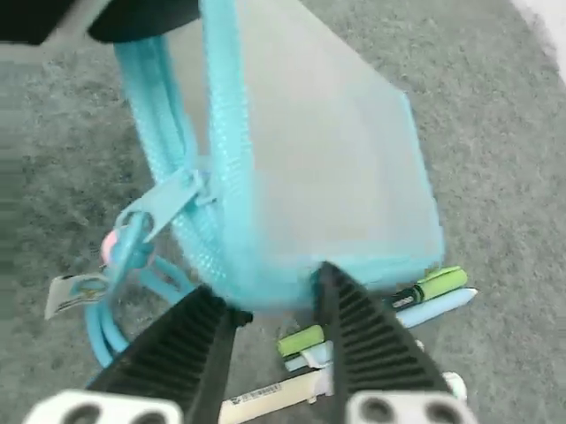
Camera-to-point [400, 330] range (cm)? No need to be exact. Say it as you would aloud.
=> ten centimetres
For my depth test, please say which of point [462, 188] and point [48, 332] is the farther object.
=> point [462, 188]
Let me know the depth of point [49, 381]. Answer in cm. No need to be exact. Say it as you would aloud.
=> eighteen centimetres
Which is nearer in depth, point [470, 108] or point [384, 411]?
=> point [384, 411]
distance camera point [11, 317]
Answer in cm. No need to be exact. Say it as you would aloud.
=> eighteen centimetres
